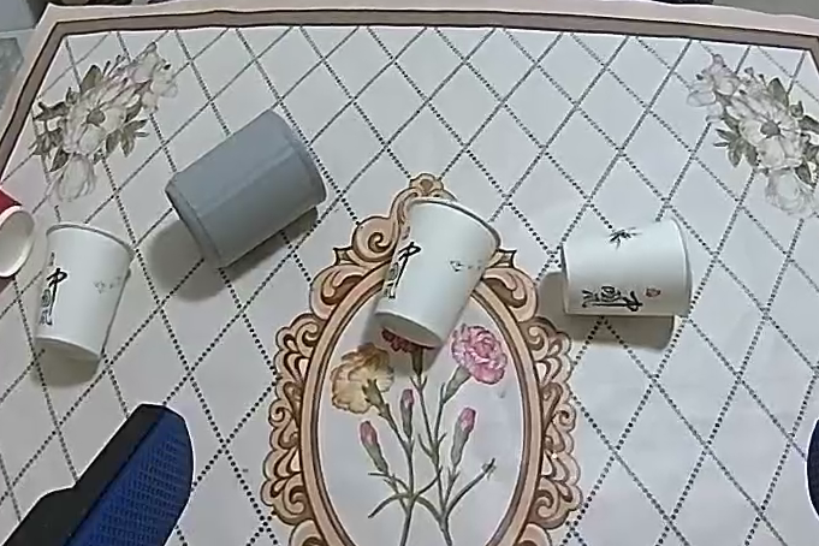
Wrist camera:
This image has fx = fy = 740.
<question>If the image is turned a quarter turn counterclockwise, does the white printed cup at (446, 248) end up lower or higher than the grey cup at (260, 178)?</question>
<answer>higher</answer>
<question>An arrow in the image starts at the white printed cup at (446, 248) and ends at the grey cup at (260, 178). Ignoring vertical movement, which way does it point, right or left?</question>
<answer>left</answer>
